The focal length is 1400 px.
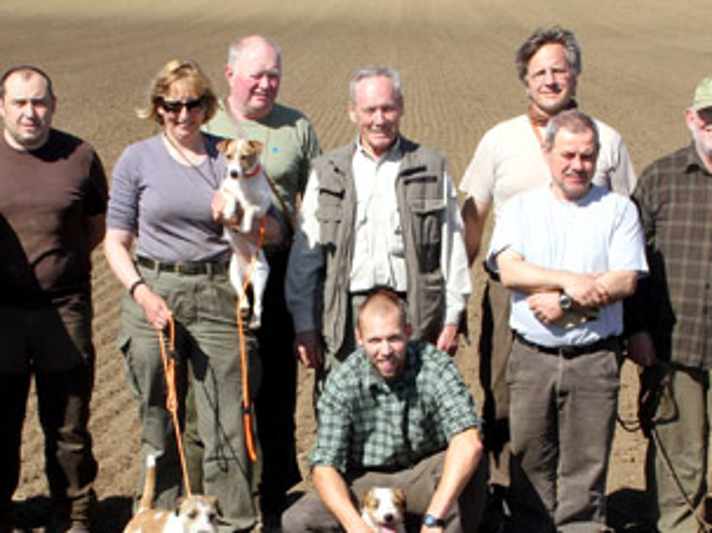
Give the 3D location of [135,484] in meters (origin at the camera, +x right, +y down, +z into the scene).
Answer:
(-1.13, 1.13, 7.15)

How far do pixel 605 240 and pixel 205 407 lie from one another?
1.80 metres

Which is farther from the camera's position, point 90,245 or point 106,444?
point 106,444

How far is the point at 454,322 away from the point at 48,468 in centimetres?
195

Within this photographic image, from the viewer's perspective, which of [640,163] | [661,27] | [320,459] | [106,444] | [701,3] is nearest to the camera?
[320,459]

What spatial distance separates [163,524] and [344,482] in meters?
0.76

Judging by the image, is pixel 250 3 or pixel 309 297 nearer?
pixel 309 297

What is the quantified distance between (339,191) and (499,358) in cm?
109

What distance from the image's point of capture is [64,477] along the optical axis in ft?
20.5

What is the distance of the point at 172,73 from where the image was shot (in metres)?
5.62

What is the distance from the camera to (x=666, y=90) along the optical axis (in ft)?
87.5

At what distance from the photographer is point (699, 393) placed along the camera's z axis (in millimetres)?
6086

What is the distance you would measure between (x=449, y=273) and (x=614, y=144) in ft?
3.08

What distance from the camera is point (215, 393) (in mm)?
5946

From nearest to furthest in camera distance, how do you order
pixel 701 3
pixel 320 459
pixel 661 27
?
pixel 320 459
pixel 661 27
pixel 701 3

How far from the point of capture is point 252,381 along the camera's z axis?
5.99 m

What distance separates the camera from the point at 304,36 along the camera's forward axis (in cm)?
4040

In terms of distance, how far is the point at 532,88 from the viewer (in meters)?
6.13

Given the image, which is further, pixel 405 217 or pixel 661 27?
pixel 661 27

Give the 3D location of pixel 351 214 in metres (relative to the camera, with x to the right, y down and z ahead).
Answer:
(-0.02, -0.22, 5.89)

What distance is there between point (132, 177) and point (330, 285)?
0.95 m

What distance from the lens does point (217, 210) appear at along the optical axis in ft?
18.4

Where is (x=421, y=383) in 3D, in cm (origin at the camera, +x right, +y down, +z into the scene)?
(26, 47, 565)
